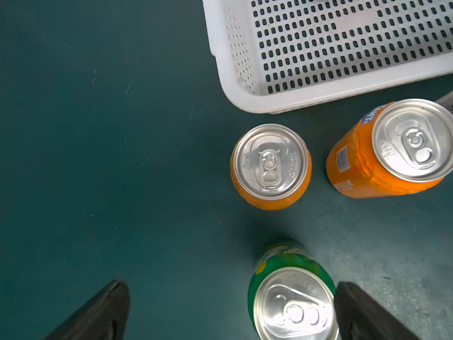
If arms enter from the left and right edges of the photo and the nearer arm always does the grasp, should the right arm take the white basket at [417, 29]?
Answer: yes
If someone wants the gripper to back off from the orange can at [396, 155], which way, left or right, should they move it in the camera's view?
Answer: left
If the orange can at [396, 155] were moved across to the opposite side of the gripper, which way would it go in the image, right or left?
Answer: left
